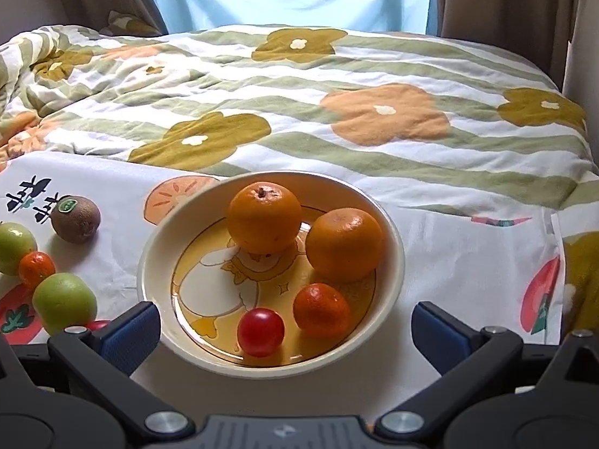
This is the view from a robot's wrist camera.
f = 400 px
Prompt: If the photo were rotated 180 degrees, which side of the kiwi would the small tangerine at pixel (322, 310) be on, right or left?
Response: Left.

Prompt: If a scanner read the photo column by column starting from the right, which would it reach first: the small tangerine at pixel (322, 310) or the kiwi?
Response: The small tangerine.

Prompt: Were the photo printed and hung upside down on a wall, which of the kiwi or the small tangerine at pixel (322, 310) would be seen nearer the ceiling?
Response: The small tangerine.

